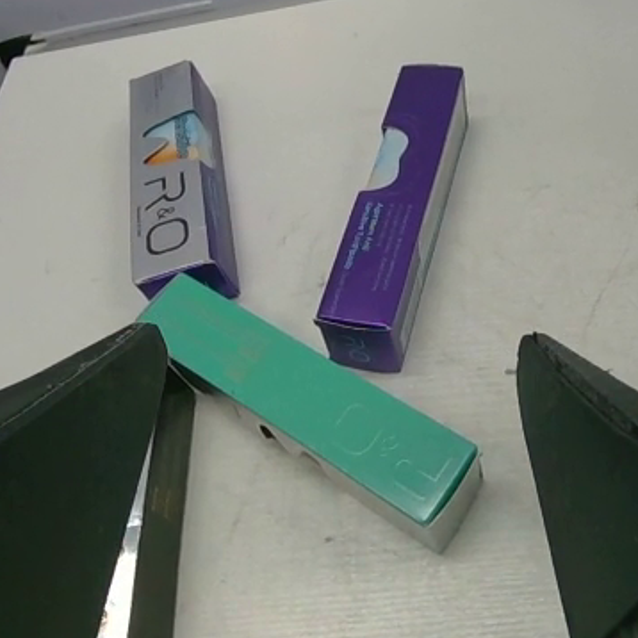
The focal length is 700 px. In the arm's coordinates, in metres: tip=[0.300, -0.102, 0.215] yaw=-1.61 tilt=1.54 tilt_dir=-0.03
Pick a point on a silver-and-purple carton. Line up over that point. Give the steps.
Silver-and-purple carton: at (180, 209)
Spot straight below the gripper: (435, 579)
Gap right in the image ≈ -0.136 m
Gap up in the image ≈ 0.198 m
Image right, in the arm's axes = (cos(yaw), sin(yaw)) = (cos(-1.61), sin(-1.61)) = (-0.039, -0.999)
Image up, in the arm's axes = (-sin(yaw), cos(yaw)) = (0.999, -0.039)
Move = gap right × image right + gap up × image up = -0.136 × (-0.039, -0.999) + 0.198 × (0.999, -0.039) = (0.203, 0.128) m
Target = tip + move = (0.300, -0.102) + (0.203, 0.128) = (0.503, 0.026) m
Length of the move = √(0.203² + 0.128²) = 0.240 m
Lined up to begin with (within 0.02 m)? 0.240 ≥ 0.02, so no
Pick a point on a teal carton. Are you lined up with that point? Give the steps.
Teal carton: at (410, 467)
Spot straight below the gripper: (435, 579)
Gap right in the image ≈ -0.003 m
Gap up in the image ≈ 0.032 m
Image right, in the arm's axes = (cos(yaw), sin(yaw)) = (cos(-1.61), sin(-1.61)) = (-0.039, -0.999)
Image up, in the arm's axes = (-sin(yaw), cos(yaw)) = (0.999, -0.039)
Move = gap right × image right + gap up × image up = -0.003 × (-0.039, -0.999) + 0.032 × (0.999, -0.039) = (0.032, 0.002) m
Target = tip + move = (0.300, -0.102) + (0.032, 0.002) = (0.332, -0.100) m
Length of the move = √(0.032² + 0.002²) = 0.032 m
Lined up (within 0.02 m)? 0.032 ≥ 0.02, so no
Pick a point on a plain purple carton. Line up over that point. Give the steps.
Plain purple carton: at (371, 298)
Spot straight below the gripper: (435, 579)
Gap right in the image ≈ -0.020 m
Gap up in the image ≈ 0.117 m
Image right, in the arm's axes = (cos(yaw), sin(yaw)) = (cos(-1.61), sin(-1.61)) = (-0.039, -0.999)
Image up, in the arm's axes = (-sin(yaw), cos(yaw)) = (0.999, -0.039)
Move = gap right × image right + gap up × image up = -0.020 × (-0.039, -0.999) + 0.117 × (0.999, -0.039) = (0.118, 0.015) m
Target = tip + move = (0.300, -0.102) + (0.118, 0.015) = (0.418, -0.087) m
Length of the move = √(0.118² + 0.015²) = 0.119 m
Lined up to begin with (within 0.02 m)? 0.119 ≥ 0.02, so no
